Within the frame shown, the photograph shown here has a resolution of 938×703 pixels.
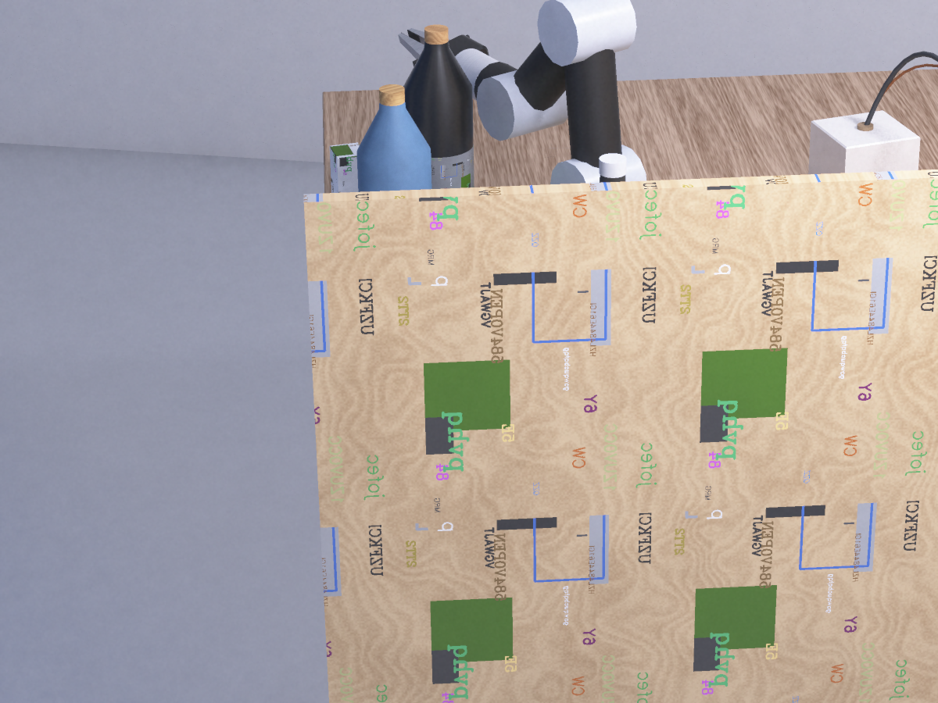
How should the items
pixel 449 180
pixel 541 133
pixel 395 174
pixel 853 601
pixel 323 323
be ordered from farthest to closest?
pixel 541 133
pixel 449 180
pixel 395 174
pixel 853 601
pixel 323 323

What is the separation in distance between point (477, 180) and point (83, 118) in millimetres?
2321

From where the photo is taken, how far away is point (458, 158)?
10.330 feet

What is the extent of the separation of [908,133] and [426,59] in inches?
26.21

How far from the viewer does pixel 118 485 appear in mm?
4251

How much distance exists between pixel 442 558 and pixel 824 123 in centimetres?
106.5

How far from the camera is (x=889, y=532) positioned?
2.567m

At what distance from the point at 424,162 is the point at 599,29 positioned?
0.290 meters

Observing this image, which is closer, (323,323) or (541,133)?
(323,323)

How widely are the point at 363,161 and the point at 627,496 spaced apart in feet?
2.035

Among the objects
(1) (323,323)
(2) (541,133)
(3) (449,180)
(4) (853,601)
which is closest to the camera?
(1) (323,323)

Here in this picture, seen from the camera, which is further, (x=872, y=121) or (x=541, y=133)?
(x=541, y=133)

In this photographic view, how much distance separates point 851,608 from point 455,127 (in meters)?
0.866

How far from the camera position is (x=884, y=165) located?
3.284 m

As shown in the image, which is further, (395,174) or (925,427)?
(395,174)

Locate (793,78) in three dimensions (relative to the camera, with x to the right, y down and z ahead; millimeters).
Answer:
(497, -418, 3811)

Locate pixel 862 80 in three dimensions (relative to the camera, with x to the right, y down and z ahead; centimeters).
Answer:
(60.0, -41.3, 379.7)

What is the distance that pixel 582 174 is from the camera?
10.163 ft

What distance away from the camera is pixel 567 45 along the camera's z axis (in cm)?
304.7

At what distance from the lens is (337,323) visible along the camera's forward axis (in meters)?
2.422

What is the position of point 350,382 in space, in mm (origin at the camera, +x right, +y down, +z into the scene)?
(-117, 30, 2451)

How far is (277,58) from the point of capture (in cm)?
544.4

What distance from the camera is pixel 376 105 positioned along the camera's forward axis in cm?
373.7
